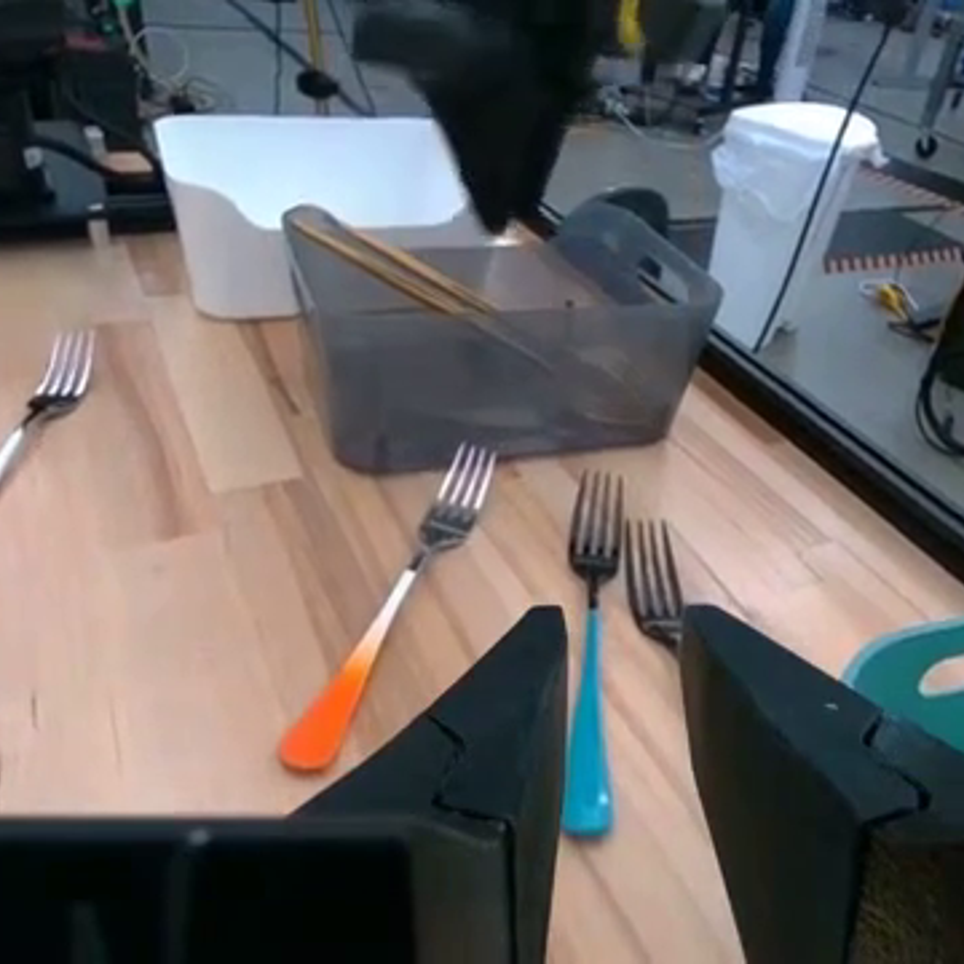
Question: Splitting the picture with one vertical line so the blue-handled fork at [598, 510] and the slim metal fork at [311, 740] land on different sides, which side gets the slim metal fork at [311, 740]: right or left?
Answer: left

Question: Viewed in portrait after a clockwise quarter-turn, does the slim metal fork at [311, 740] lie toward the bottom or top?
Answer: top

